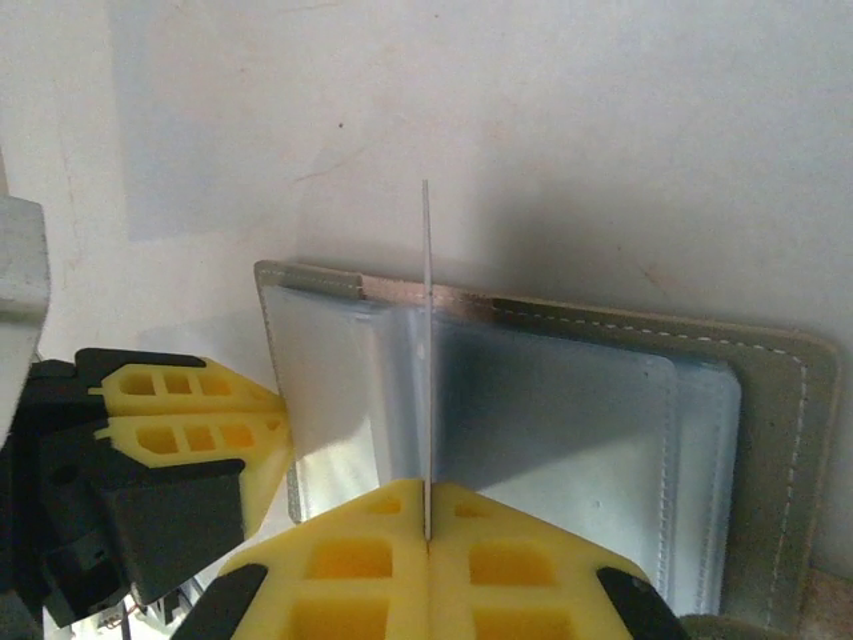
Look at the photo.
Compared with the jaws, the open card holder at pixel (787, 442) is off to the right.
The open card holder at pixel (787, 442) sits three inches from the camera.
